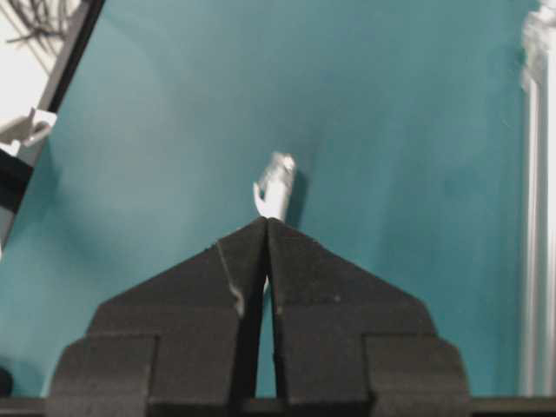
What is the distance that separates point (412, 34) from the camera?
0.24 m

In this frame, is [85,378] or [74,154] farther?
[74,154]

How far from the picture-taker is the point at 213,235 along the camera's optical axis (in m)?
0.23

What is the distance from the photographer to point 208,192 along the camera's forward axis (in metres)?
0.23

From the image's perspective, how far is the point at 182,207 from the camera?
23.0 centimetres

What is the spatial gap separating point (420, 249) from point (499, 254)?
1.16 inches

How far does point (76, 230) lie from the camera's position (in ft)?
0.76

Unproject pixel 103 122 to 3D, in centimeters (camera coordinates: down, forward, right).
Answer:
(-4.1, 24.3, -7.3)

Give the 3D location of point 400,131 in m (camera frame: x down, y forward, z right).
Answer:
(-0.035, 0.230, 0.051)

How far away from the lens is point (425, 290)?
0.21 meters

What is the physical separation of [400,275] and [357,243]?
0.067 ft

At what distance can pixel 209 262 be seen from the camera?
10.5cm

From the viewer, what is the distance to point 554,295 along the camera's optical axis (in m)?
0.19

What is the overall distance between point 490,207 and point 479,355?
0.06 metres

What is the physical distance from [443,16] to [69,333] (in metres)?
0.20

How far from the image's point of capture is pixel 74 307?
0.736ft

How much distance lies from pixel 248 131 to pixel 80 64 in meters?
0.08

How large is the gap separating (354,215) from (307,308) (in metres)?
0.14

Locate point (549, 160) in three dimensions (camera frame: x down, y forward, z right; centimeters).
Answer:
(-2.0, 19.6, 9.6)

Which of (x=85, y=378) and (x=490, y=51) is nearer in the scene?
(x=85, y=378)
